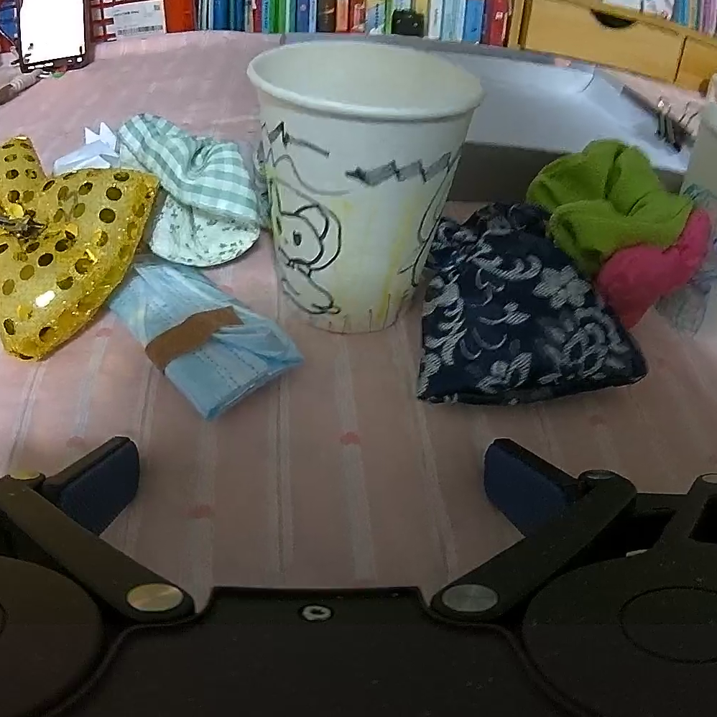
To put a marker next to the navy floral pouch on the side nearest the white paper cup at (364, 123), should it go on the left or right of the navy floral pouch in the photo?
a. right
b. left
b

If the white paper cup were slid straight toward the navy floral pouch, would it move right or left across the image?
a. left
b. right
b

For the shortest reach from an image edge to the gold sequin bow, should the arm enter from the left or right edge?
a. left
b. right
a

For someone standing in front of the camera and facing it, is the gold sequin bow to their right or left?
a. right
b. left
a

